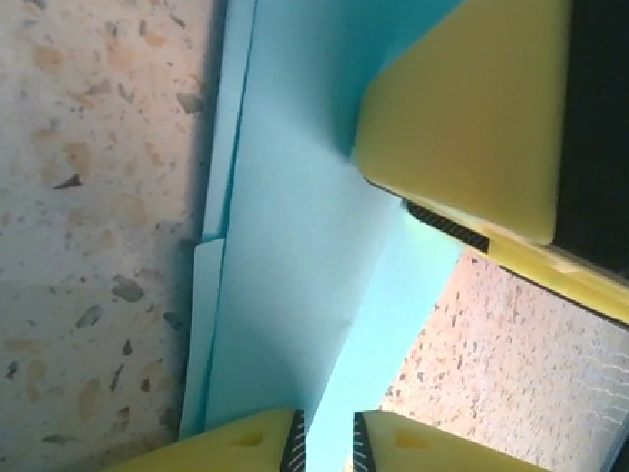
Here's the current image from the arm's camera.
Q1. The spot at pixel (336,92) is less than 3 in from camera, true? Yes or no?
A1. no

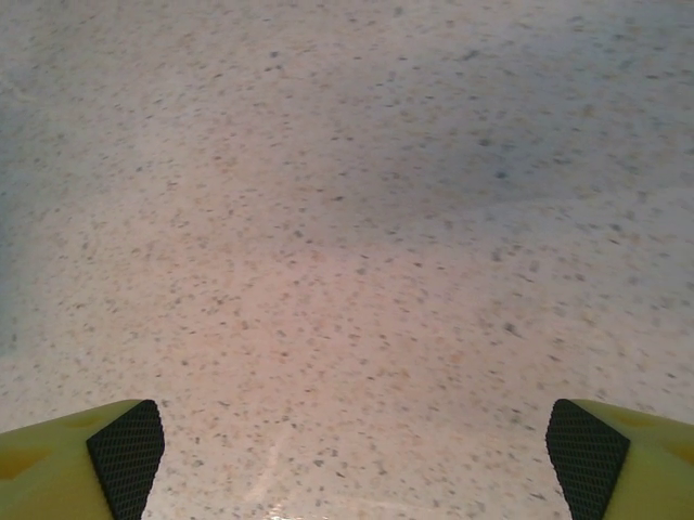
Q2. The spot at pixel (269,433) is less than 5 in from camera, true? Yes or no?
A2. no

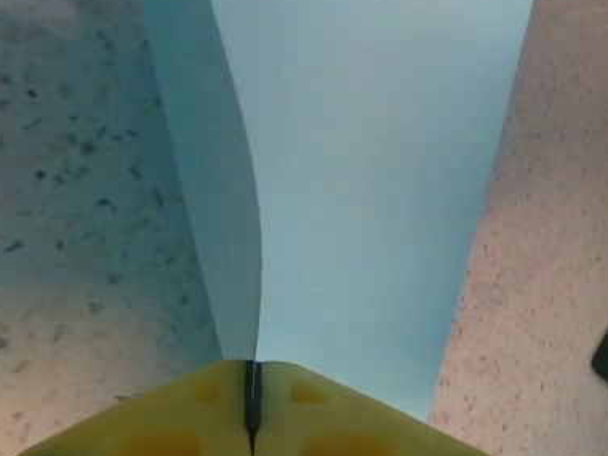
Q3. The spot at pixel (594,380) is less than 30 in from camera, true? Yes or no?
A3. yes

